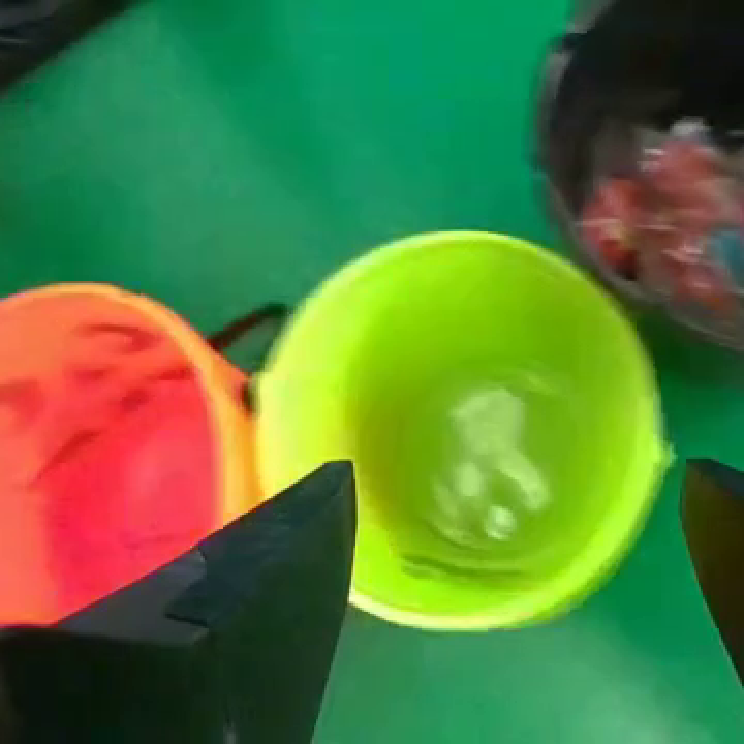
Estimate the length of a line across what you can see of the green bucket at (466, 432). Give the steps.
True span ≈ 15.3 cm
Edge pixels: (344, 267), (590, 594)
Span in pixels = √((590 − 344)² + (594 − 267)²) = 409 px
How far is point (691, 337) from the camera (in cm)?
21.7
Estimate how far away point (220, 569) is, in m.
0.069
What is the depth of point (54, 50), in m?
0.487
